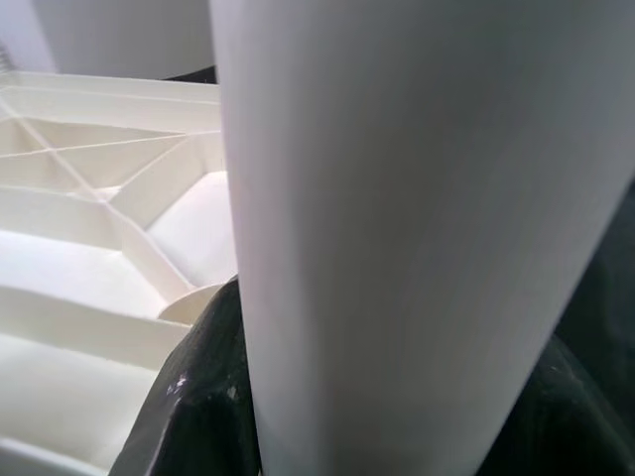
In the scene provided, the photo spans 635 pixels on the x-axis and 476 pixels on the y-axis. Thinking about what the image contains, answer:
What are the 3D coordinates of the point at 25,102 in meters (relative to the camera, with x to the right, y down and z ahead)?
(-0.227, -0.103, 0.312)

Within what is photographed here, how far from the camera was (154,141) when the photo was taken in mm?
243

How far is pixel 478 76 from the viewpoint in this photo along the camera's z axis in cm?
3.9

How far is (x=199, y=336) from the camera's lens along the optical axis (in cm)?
6.2

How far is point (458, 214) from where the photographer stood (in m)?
0.046

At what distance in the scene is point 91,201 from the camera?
188 mm

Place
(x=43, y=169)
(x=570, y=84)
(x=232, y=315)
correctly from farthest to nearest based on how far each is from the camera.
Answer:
(x=43, y=169) > (x=232, y=315) > (x=570, y=84)

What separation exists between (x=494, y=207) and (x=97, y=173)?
24.4cm

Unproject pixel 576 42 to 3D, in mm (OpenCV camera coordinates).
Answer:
(25, -19, 39)

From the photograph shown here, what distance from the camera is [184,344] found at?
0.207 feet

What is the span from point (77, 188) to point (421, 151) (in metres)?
0.242

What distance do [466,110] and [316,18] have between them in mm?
17

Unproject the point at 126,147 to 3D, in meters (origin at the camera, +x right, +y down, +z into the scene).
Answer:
(-0.114, -0.052, 0.239)

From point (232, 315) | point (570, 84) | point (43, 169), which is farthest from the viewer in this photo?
point (43, 169)

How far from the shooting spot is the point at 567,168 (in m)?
0.045

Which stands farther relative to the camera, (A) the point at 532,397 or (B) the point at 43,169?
(B) the point at 43,169

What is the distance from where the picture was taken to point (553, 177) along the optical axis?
0.045 m

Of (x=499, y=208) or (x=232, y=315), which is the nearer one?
(x=499, y=208)

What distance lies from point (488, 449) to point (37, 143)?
0.297 metres

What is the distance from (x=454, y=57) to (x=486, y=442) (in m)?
0.054

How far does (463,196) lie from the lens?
0.045 m
